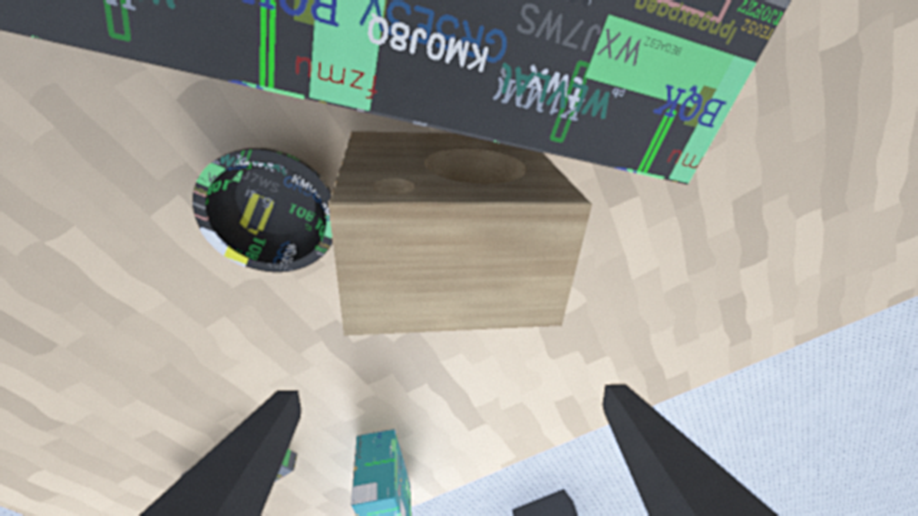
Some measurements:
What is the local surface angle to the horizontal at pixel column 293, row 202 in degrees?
0
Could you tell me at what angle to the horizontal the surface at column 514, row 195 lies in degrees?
89
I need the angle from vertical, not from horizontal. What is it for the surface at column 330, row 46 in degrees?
90
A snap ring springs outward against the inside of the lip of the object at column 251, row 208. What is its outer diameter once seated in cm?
5
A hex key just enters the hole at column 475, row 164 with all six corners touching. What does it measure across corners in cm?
4
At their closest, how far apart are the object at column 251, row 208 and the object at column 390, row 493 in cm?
16
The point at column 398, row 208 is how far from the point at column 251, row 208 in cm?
11
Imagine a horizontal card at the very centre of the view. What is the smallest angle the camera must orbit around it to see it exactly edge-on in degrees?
57
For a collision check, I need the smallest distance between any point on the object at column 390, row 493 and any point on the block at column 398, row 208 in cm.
16
